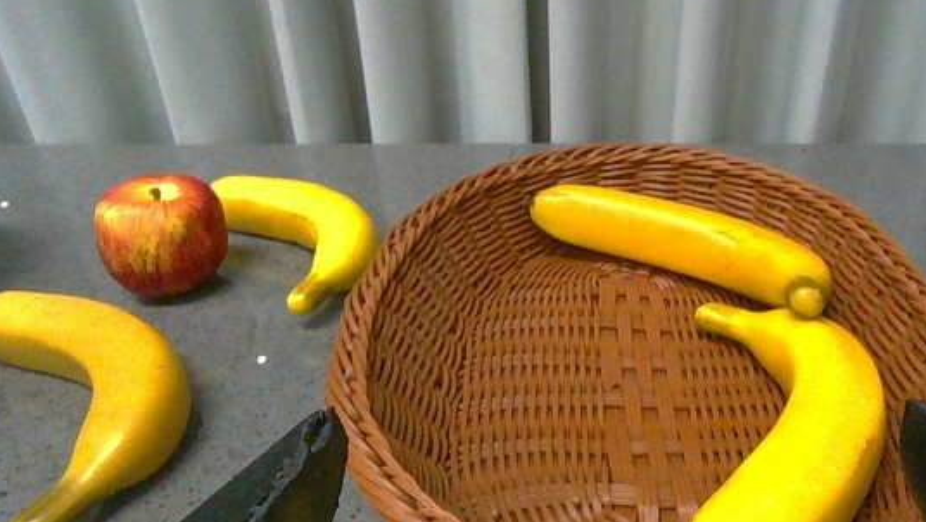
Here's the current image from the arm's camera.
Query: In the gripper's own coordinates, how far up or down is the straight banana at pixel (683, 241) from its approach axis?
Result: Move 11.0 cm down.
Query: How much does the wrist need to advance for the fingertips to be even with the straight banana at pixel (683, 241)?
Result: Roughly 26.5 cm ahead of the tips.
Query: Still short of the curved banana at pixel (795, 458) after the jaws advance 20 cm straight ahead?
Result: no
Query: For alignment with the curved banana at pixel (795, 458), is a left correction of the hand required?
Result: no
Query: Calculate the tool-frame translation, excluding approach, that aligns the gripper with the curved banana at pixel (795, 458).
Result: Move the gripper 7.9 cm right and 10.9 cm down.
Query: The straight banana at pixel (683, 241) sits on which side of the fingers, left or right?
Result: Looks like right.
